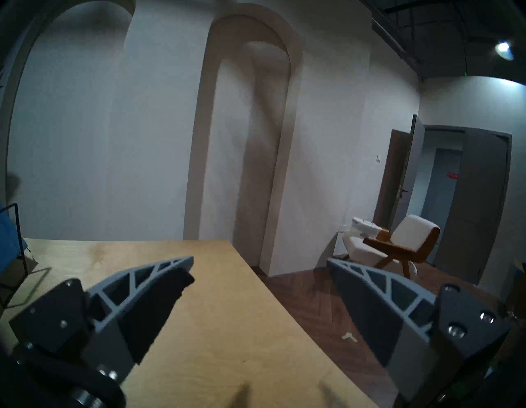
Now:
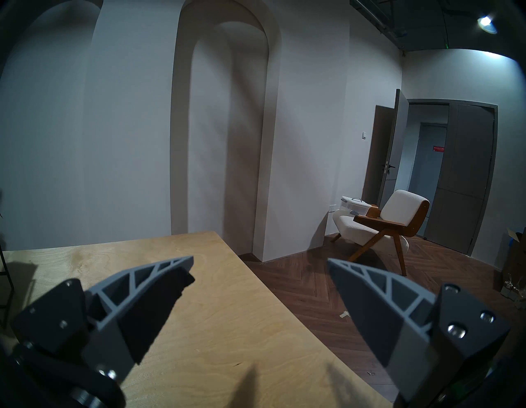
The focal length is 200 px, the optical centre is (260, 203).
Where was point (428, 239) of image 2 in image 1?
[437, 267]
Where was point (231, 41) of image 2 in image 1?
[255, 60]
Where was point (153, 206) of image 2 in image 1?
[169, 212]
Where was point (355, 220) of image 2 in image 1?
[365, 242]
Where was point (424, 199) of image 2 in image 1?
[435, 226]
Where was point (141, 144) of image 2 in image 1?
[163, 152]
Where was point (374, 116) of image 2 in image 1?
[389, 139]
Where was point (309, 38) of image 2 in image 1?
[330, 61]
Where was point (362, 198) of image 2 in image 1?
[373, 221]
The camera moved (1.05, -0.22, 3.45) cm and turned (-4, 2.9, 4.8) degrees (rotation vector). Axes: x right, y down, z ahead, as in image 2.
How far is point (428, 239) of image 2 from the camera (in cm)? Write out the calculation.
Match in image 1: (437, 267)
Lens distortion: too large to triangulate
Estimated depth ≈ 270.2 cm
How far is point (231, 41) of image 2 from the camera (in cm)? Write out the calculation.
Match in image 1: (255, 60)
Lens distortion: too large to triangulate
Estimated depth ≈ 138.6 cm
